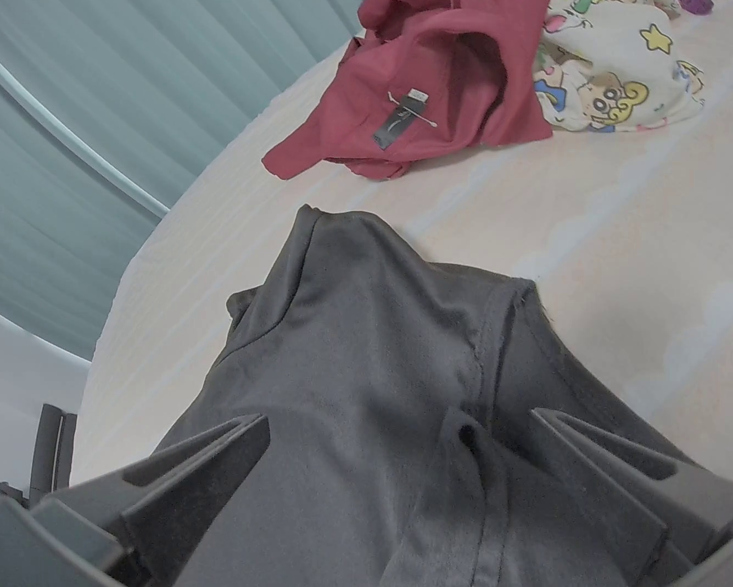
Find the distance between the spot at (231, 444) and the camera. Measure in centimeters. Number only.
7.3

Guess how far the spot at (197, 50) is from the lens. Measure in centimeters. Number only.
90.2

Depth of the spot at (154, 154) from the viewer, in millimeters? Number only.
1131

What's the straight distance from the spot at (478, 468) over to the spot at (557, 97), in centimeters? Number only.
21.2

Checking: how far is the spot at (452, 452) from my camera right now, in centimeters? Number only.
10.8

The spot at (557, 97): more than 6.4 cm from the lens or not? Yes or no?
yes

